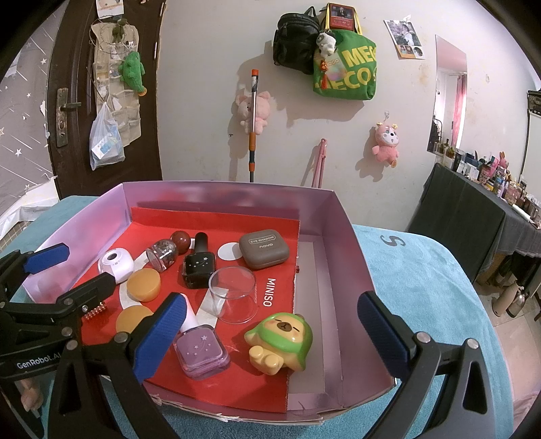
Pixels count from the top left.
**Tell me the coordinates of the purple polish bottle in the camera's frame of reference, where the axes are x right, y forward, z up, in inches.**
-1.8, 4.6, -3.3

